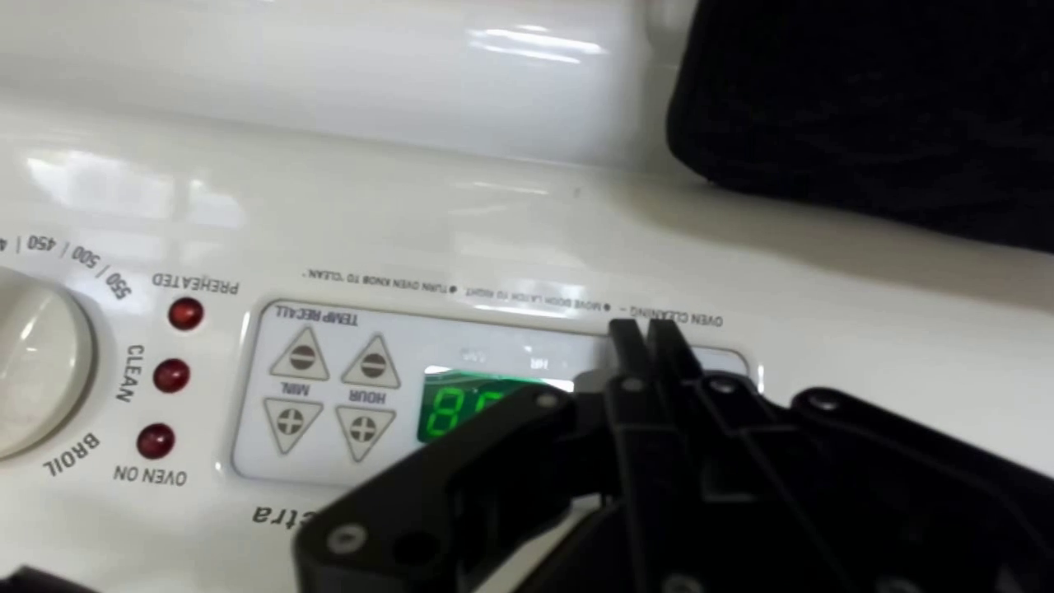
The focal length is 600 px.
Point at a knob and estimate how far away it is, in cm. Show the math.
Location: (37, 362)
Edges: (47, 283), (47, 437)
Size in pixels = 437 - 283 = 154 px
True size ≈ 4.0 cm
Depth = focal length * true size / size in pixels = 600 * 4.0 / 154 = 15.6 cm
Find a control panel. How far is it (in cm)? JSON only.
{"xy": [325, 461], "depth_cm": 16.7}
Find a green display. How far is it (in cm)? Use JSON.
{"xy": [469, 392], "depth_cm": 17.4}
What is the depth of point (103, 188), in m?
0.17
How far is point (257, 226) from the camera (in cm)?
17.7
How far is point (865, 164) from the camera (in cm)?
15.3
